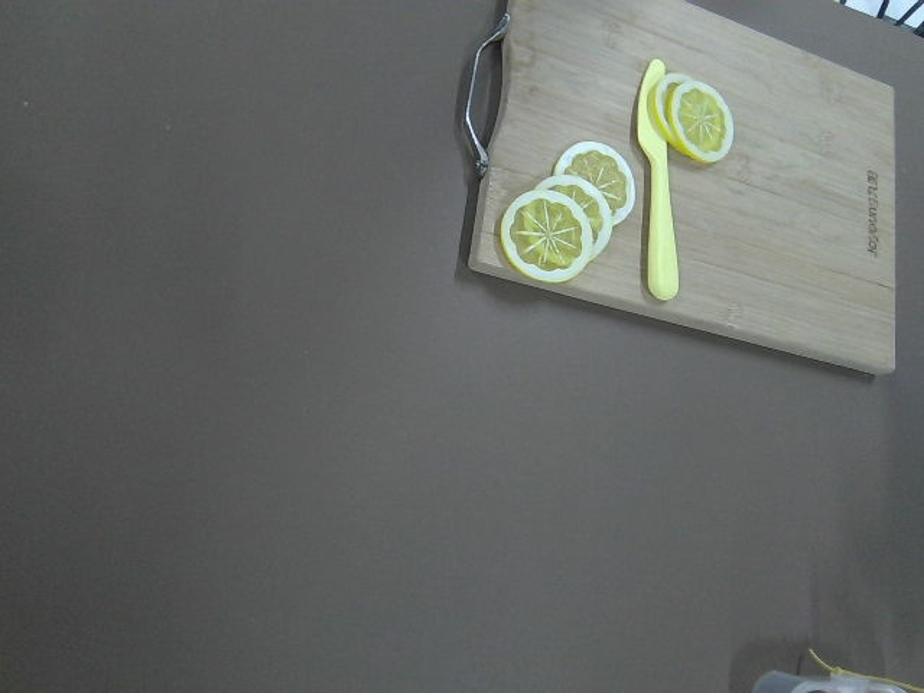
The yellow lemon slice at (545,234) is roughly 0.059 m across.
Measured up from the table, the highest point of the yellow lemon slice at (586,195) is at 0.026 m.
